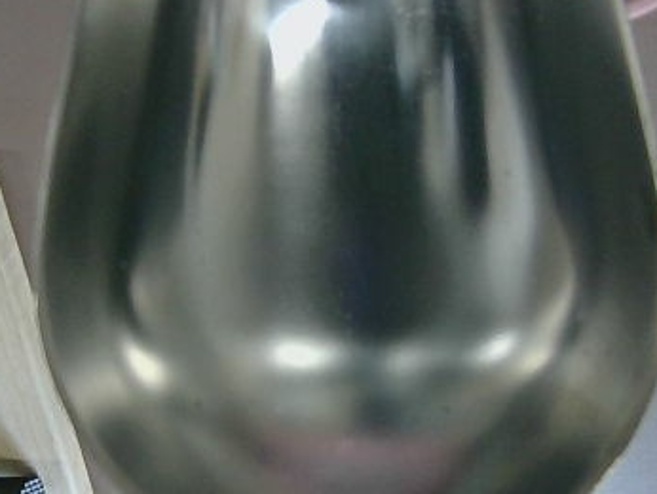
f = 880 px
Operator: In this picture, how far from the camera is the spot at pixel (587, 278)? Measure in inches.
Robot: About 5.4 in from the camera.
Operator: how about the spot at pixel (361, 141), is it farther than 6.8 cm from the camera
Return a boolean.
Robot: true
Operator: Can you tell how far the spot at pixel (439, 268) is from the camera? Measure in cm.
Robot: 13.1 cm from the camera.
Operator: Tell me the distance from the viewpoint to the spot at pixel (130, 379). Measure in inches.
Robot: Maybe 5.3 in.
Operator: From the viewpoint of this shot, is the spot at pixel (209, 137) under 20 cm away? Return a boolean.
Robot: true
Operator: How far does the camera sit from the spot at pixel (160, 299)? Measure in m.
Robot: I'd estimate 0.133 m.
